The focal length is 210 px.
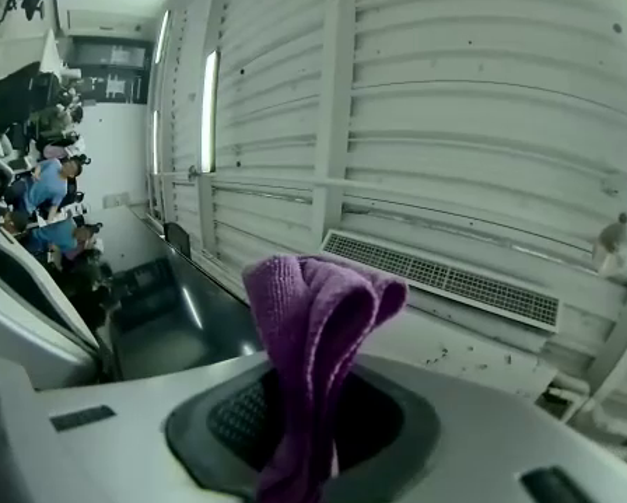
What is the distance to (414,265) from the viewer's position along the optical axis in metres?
0.99

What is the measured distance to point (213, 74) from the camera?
1.48m

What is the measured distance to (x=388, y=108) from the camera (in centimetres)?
109.3

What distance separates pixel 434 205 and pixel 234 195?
2048mm

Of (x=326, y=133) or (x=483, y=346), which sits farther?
(x=326, y=133)

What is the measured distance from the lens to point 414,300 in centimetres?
99.2

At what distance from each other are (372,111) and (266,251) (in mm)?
1580

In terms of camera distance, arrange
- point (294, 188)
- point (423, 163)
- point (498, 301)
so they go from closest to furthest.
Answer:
point (498, 301), point (423, 163), point (294, 188)

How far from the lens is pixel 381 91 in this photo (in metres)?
1.08

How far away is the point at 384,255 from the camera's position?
3.564 ft

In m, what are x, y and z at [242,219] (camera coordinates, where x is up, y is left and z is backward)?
(0.366, 0.800, -2.300)

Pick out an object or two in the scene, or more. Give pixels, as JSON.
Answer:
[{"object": "cloth", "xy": [310, 357]}, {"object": "dark screen", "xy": [154, 315]}]

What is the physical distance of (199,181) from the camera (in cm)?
243.4

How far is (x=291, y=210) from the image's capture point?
179.2 cm

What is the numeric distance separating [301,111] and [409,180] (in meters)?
0.99

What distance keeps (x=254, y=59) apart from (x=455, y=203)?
2.21 metres

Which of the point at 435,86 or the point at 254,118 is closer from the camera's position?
the point at 435,86

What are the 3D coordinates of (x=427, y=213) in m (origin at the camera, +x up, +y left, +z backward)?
(0.214, -0.652, -1.120)
